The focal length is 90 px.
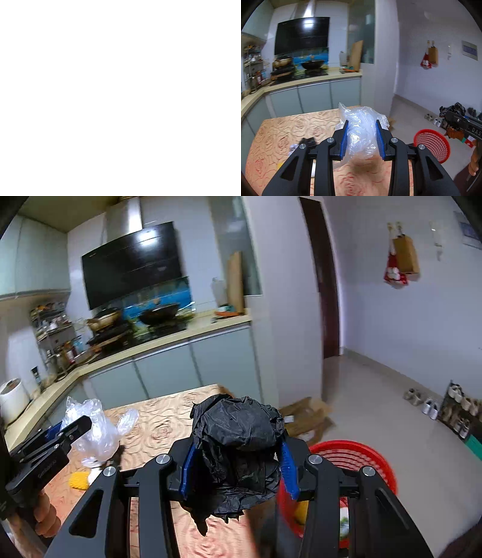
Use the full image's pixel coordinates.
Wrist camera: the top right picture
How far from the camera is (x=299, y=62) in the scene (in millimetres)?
1090

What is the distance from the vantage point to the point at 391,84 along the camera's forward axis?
103.8 cm

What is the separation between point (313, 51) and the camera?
1.135m

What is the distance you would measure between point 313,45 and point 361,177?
1467 millimetres

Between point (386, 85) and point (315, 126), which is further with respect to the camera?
point (386, 85)

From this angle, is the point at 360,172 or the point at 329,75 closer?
the point at 360,172

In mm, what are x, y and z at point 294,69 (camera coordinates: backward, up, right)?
(-1078, 467, -1020)

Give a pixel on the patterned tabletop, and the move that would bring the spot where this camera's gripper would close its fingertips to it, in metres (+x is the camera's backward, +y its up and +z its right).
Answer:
(286, 131), offset (-0.170, -0.106, -0.340)

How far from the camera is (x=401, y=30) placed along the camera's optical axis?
168.1 centimetres

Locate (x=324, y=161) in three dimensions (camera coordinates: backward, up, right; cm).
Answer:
(-5.0, -4.2, -2.5)

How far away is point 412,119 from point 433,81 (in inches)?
35.46

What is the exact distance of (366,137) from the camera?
9.8 cm

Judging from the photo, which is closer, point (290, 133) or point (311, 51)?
point (290, 133)

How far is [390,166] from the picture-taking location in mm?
214

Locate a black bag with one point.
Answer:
(455,108)

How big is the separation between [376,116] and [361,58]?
1061 mm

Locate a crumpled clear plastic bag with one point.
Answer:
[360, 128]

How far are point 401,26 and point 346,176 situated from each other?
2.720 m

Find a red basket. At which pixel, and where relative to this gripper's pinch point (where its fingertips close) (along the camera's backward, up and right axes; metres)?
[432,144], offset (-0.209, -0.201, 0.375)

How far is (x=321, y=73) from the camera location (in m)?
1.048

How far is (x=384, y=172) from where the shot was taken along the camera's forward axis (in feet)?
0.655
